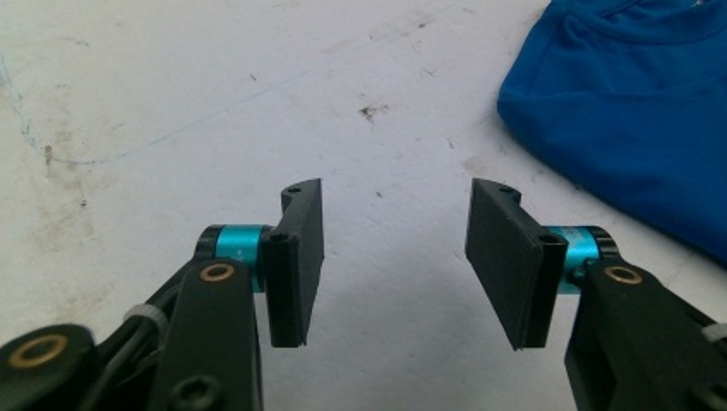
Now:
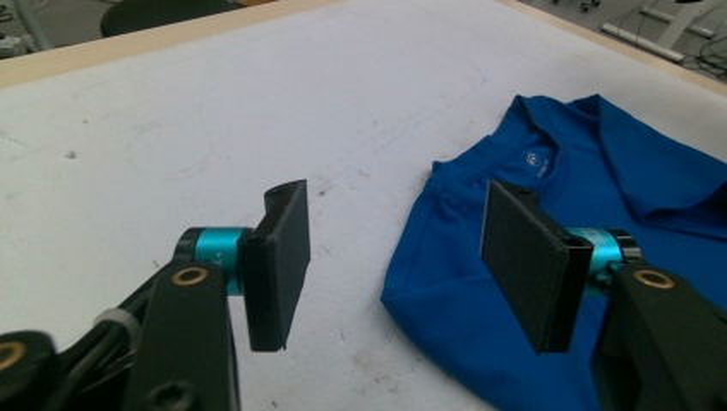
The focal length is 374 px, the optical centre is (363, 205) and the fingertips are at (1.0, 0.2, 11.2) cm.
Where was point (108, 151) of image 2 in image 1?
out of view
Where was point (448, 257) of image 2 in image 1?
[573, 80]
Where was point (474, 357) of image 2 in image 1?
[611, 164]
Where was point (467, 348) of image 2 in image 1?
[602, 155]
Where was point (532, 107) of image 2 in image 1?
out of view
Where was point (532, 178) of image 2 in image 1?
[683, 8]
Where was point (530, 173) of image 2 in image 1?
[681, 5]
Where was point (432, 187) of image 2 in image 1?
[555, 10]
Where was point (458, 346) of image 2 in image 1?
[592, 153]
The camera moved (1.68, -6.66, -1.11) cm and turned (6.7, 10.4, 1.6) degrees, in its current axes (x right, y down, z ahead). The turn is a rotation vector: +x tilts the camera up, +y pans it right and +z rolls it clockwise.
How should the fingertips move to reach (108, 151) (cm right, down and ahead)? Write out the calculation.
Same point in image 1: out of view, so can't triangulate
Estimated depth: about 22.6 cm
Right of the camera: about -15.6 cm
Down from the camera: about -3.3 cm
From the fingertips = (right, down, depth) - fingertips = (-15.6, -3.3, 22.6) - (1.0, 0.2, 11.2) = (-16.6, -3.5, 11.4) cm
If I closed now, would that point be between the fingertips? no
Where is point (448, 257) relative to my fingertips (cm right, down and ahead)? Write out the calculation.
Same point in image 1: (573, 80)
Lens distortion: small
With the camera's turn undone = (573, 80) rotated by (-6.7, -10.4, -1.6) degrees = (484, 130)
Shift in y = 130 - 257 = -127 px
Pixels from centre = 130 - 205 = -75 px
Depth = (focal length * move down - pixels from centre * move ahead) / shift = (374 * (-6.66) - (-75) * (-1.11)) / (-127) = (-2490.84 - 83.25) / (-127) = -2574.09 / (-127) = 20.3 cm
Right of the camera = (x - centre x) * depth / focal length = (448 - 363) * 20.3 / 374 = 4.6 cm
Down from the camera = (y - centre y) * depth / focal length = (257 - 205) * 20.3 / 374 = 2.8 cm
From the fingertips = (right, down, depth) - fingertips = (4.6, 2.8, 20.3) - (1.0, 0.2, 11.2) = (3.6, 2.6, 9.1) cm
If I closed now, would that point be between the fingertips? no
